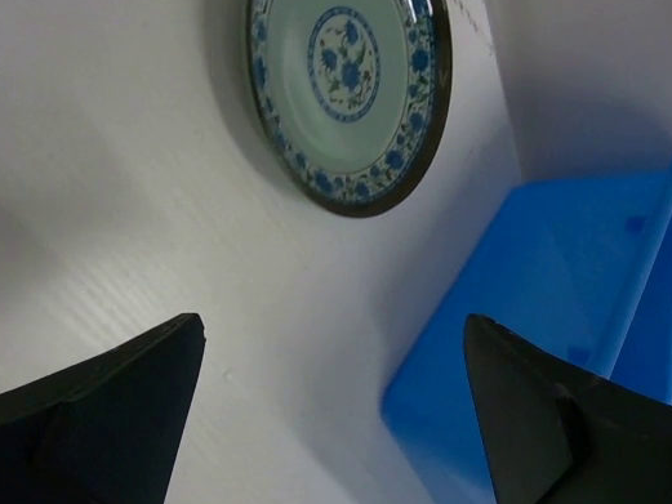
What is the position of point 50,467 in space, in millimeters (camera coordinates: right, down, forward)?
(-42, 32, 75)

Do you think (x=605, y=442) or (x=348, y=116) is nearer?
(x=605, y=442)

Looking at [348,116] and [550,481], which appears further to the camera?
[348,116]

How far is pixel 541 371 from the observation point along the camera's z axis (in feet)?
0.310

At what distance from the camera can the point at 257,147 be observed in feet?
0.733

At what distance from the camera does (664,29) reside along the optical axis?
12.72 inches

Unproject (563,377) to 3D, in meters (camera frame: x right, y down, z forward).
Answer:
(0.042, 0.023, 0.091)

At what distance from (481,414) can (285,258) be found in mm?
139

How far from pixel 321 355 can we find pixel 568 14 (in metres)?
0.291

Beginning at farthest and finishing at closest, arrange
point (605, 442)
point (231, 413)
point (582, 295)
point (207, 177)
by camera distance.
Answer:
point (582, 295) → point (231, 413) → point (207, 177) → point (605, 442)

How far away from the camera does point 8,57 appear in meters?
0.153

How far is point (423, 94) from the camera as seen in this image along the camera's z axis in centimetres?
29.1

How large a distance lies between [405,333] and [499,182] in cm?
15.6

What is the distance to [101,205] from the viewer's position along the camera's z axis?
17.8 cm

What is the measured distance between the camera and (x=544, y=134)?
0.422m

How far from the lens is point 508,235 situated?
0.379 meters

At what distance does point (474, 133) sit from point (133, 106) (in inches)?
9.79

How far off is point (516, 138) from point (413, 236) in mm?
158

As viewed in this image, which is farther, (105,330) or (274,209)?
(274,209)

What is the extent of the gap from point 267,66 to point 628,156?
322 millimetres

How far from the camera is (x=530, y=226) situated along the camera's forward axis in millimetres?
372

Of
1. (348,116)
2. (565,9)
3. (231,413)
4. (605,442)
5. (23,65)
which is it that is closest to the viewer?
(605,442)

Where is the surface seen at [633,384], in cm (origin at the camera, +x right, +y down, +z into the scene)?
(34.7, 15.4, 56.2)
